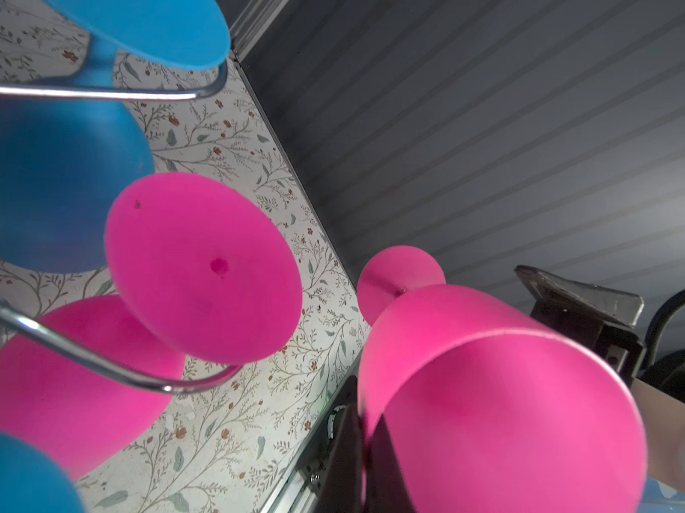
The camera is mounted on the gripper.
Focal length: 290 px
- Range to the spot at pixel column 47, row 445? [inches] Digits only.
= 5.0
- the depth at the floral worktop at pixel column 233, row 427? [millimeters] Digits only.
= 408
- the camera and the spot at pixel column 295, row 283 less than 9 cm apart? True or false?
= false
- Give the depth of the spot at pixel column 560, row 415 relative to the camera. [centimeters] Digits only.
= 10.1
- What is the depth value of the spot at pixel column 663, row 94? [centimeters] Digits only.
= 40.5
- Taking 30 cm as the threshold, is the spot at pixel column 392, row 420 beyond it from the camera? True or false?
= false
